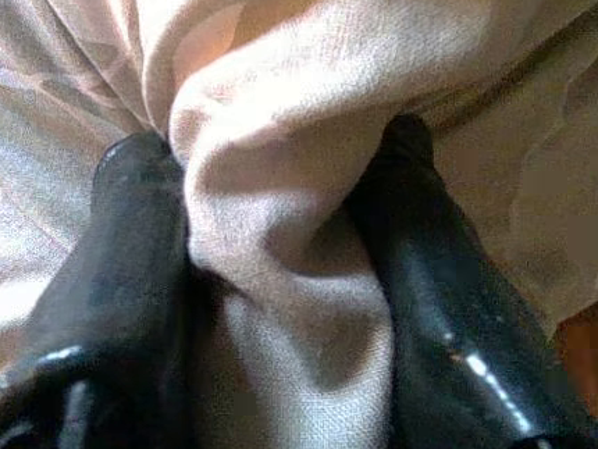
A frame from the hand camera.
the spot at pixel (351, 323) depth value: 6.1 cm
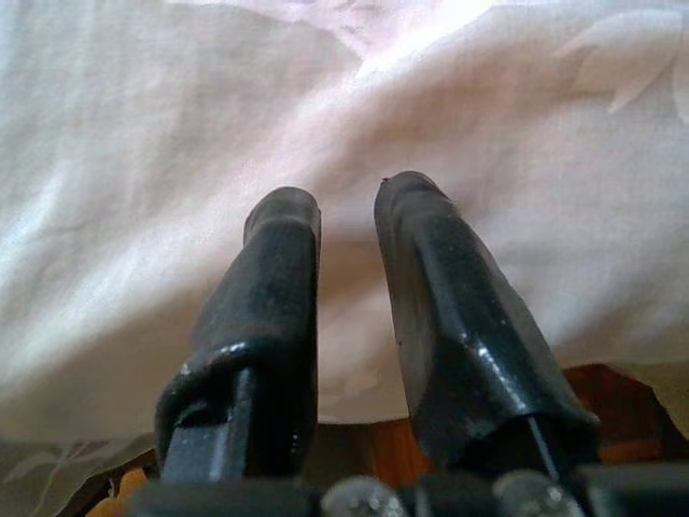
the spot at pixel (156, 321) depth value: 14.5 cm
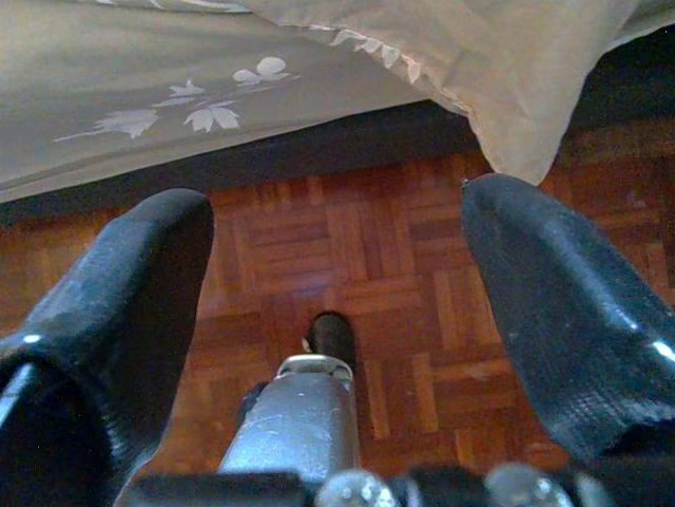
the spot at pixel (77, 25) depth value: 25.0 cm
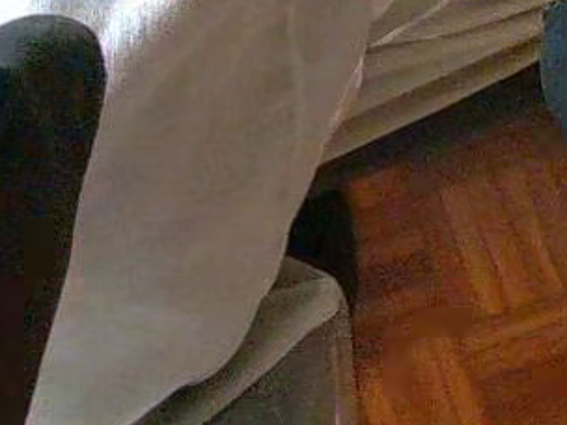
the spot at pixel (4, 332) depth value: 7.1 cm
